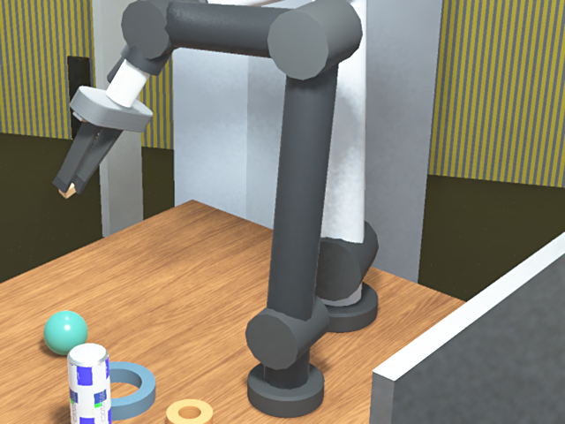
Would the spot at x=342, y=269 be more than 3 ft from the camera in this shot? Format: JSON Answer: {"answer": true}
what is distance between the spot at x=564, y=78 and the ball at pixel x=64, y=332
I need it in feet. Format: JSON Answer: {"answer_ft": 10.2}
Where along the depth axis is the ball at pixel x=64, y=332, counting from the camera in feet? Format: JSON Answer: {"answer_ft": 5.4}
